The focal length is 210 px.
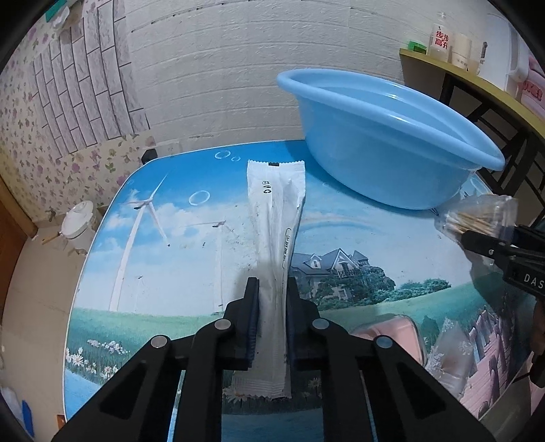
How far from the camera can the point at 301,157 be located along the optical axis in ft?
0.769

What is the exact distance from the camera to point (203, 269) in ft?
0.468

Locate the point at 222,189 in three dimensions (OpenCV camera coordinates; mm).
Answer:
(-48, -41, 200)

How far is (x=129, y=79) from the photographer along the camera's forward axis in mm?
450

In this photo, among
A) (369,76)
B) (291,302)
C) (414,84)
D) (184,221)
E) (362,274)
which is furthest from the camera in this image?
(414,84)

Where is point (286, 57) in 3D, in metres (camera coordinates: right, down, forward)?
(0.045, -0.528, 0.478)

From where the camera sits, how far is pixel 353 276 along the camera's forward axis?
0.135 m

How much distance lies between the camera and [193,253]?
0.152m

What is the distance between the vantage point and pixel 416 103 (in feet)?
0.709

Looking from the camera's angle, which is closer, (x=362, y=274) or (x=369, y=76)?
(x=362, y=274)

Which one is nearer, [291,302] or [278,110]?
[291,302]

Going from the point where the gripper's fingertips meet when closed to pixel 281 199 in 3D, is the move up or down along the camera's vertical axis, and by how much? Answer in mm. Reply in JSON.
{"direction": "up", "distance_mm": 58}

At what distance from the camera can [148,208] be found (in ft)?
0.620

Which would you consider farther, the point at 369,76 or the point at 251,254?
the point at 369,76

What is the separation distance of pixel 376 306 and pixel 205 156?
248 millimetres

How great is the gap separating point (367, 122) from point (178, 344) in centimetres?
15.4

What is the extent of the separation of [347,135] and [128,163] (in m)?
0.932

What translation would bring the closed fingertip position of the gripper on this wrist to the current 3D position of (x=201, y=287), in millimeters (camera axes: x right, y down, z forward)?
(-47, 4, 3)

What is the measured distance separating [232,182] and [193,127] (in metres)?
0.598

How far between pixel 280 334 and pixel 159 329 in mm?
80

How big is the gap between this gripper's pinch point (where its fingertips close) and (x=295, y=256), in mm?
29

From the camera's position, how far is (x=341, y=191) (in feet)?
0.635

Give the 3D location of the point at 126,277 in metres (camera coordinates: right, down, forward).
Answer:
(-0.118, 0.038, 0.137)

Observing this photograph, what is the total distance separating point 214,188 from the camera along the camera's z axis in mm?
203

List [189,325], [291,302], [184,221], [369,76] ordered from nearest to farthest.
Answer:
[291,302]
[189,325]
[184,221]
[369,76]

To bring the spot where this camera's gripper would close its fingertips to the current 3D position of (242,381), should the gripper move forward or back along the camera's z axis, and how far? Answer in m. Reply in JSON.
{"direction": "back", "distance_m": 0.042}

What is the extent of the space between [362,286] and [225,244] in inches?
4.10
